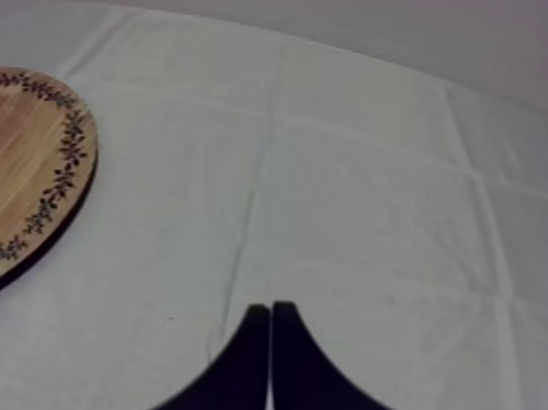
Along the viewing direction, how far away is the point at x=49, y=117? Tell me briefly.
Looking through the camera, the point at x=49, y=117 is about 38.6 centimetres away.

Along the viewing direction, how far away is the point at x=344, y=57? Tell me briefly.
Looking through the camera, the point at x=344, y=57 is about 59.2 centimetres away.

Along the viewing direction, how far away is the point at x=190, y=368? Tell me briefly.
Looking through the camera, the point at x=190, y=368 is about 26.2 centimetres away.

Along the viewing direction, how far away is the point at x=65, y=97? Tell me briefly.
Looking through the camera, the point at x=65, y=97 is about 40.5 centimetres away.

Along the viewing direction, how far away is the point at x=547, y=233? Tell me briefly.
Looking through the camera, the point at x=547, y=233 is about 42.8 centimetres away.

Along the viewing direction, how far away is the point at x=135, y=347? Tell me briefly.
Looking through the camera, the point at x=135, y=347 is about 26.4 centimetres away.

